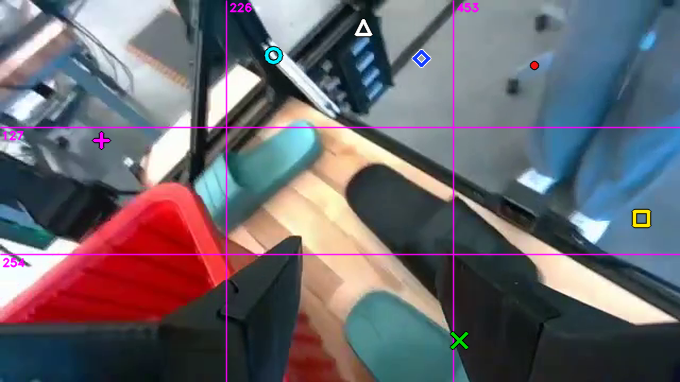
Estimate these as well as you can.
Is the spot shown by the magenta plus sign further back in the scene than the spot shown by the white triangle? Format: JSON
{"estimate": true}
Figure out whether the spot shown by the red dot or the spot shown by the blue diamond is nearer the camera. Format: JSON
{"estimate": "spot shown by the red dot"}
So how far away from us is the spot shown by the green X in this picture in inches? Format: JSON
{"estimate_in": 3.5}
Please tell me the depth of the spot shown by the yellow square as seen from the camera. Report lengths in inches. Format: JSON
{"estimate_in": 44.4}
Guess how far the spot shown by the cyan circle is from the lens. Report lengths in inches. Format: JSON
{"estimate_in": 21.0}
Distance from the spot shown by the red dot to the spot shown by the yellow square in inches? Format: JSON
{"estimate_in": 29.0}
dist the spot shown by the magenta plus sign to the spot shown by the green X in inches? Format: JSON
{"estimate_in": 105.7}
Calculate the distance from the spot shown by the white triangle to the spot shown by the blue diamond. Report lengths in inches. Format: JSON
{"estimate_in": 49.3}
